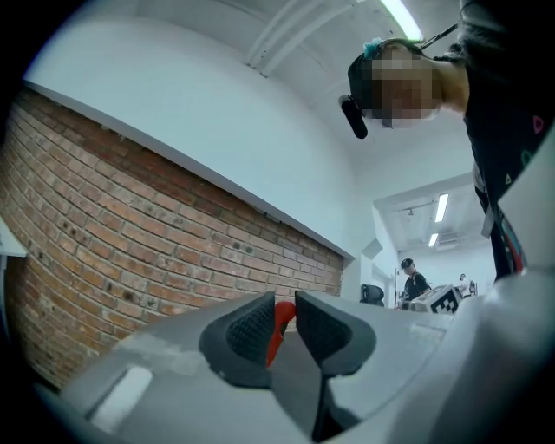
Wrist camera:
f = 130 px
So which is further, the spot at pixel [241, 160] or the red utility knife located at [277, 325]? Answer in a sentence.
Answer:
Comparing how far the spot at pixel [241, 160] and the red utility knife located at [277, 325] are from the camera, the farther is the spot at pixel [241, 160].
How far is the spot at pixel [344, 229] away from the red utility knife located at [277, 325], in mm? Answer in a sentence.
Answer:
The spot at pixel [344, 229] and the red utility knife located at [277, 325] are 1125 mm apart.
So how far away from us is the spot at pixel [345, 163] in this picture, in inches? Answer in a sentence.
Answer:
From the viewpoint of this photo, the spot at pixel [345, 163] is 57 in away.
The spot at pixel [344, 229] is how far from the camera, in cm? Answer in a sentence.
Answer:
From where the picture was taken, the spot at pixel [344, 229] is about 107 cm away.
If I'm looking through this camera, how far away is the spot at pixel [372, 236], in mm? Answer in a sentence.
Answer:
The camera sees the spot at pixel [372, 236] at a depth of 1039 mm.
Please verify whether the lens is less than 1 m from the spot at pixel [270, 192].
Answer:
yes
